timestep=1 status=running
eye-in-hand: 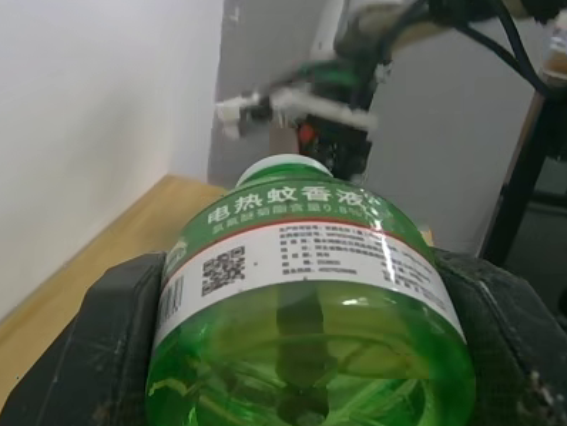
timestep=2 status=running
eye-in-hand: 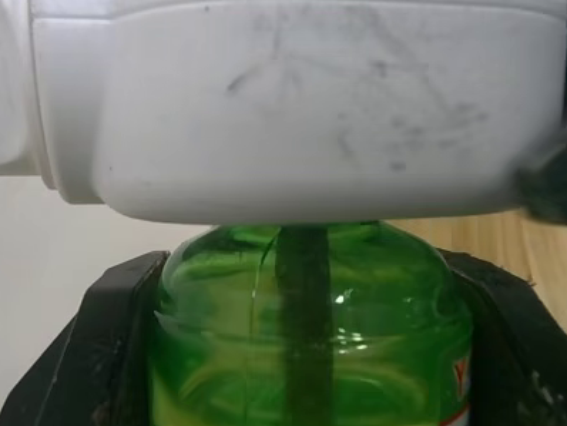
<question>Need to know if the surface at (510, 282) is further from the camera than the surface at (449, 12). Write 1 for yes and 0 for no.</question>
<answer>1</answer>
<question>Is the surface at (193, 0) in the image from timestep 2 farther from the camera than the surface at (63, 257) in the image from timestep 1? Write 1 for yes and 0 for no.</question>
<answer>0</answer>
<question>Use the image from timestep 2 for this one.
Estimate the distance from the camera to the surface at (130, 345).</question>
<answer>~66 mm</answer>
